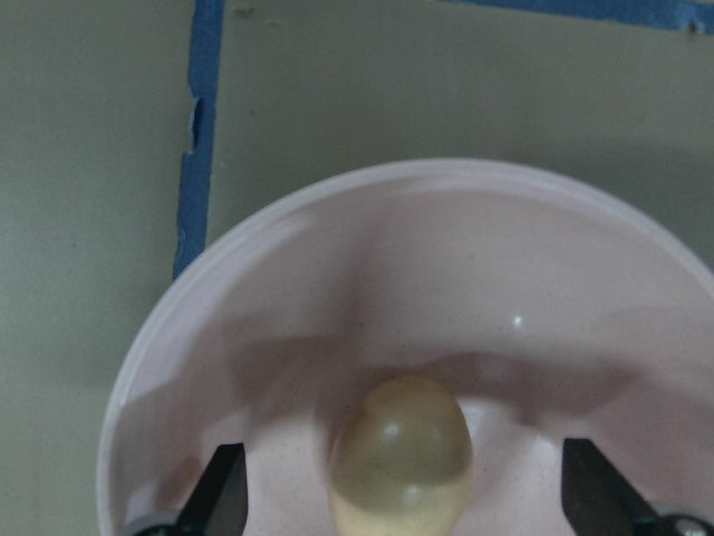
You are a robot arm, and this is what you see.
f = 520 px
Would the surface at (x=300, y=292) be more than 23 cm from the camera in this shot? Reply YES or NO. NO
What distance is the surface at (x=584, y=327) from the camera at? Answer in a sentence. The surface at (x=584, y=327) has a depth from the camera of 15.4 cm.
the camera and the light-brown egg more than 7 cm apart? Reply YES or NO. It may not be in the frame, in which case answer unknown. YES
